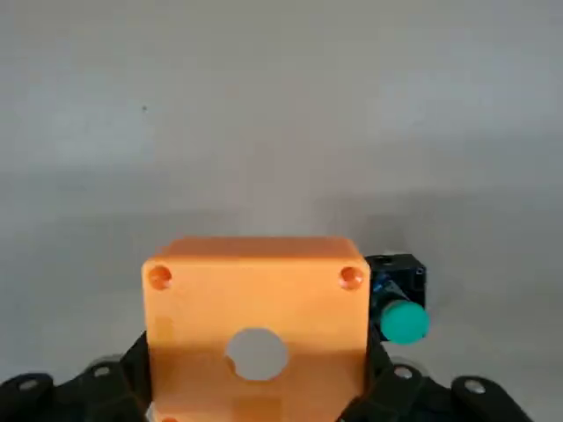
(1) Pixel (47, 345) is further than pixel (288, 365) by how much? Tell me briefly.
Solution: The additional distance from the camera to pixel (47, 345), beyond pixel (288, 365), is 25.0 centimetres.
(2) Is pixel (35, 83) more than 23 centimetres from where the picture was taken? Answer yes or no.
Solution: Yes
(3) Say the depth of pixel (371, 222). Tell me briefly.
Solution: Seen from the camera, pixel (371, 222) lies at a depth of 33.9 centimetres.
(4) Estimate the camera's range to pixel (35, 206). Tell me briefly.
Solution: Pixel (35, 206) sits 33.5 centimetres from the camera.
